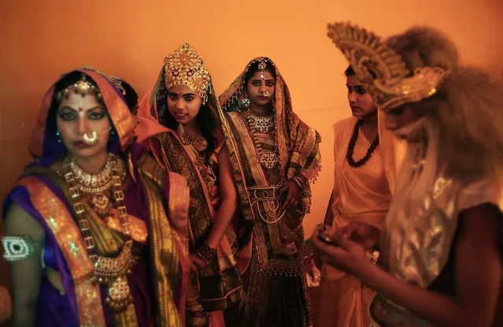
### What is the maximum extent of the gold necklace at (106, 265)? Reply in plain English.
A ruler laid along the gold necklace at (106, 265) would read about 0.40 m.

### Width of the gold pendant at (119, 295) greater than 0.03 m? True or false?
true

### What's your best estimate of how long the ornate golden crown at (384, 67) is? Reply in plain English.
Lengthwise, the ornate golden crown at (384, 67) comes in at around 0.27 m.

### Distance, the gold necklace at (106, 265) to the ornate golden crown at (384, 67)? Reply in plain English.
Taking depth into account, the gold necklace at (106, 265) and the ornate golden crown at (384, 67) are 0.83 m apart.

### How far off is the ornate golden crown at (384, 67) from whoever took this picture? Reply in plain English.
The ornate golden crown at (384, 67) lies at roughly 1.36 m from the camera.

